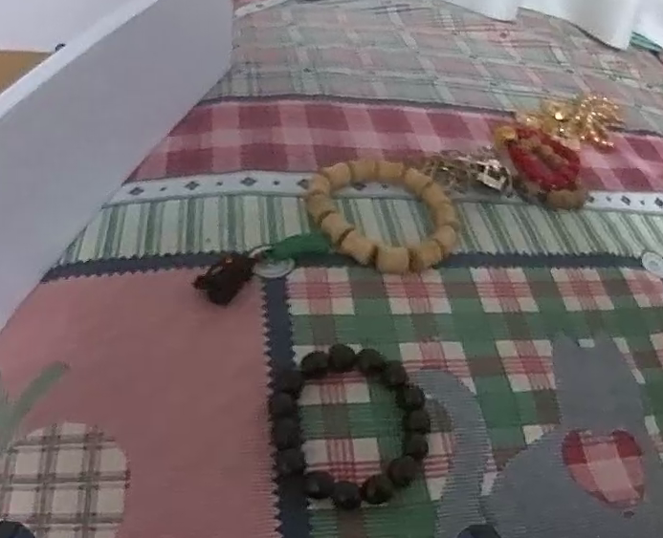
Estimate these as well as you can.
farther from camera (the point at (381, 320) vs the point at (10, 382)) = point at (381, 320)
dist the point at (381, 320) to the point at (10, 382) (centimeters) = 17
which farther the point at (541, 405) vs the point at (172, 186) = point at (172, 186)
nearest pick (the point at (35, 360), the point at (354, 53)) = point at (35, 360)
the point at (224, 73) distance from lens (centimeters) = 43
the point at (224, 73) ↔ the point at (354, 53) distance (centimeters) = 12
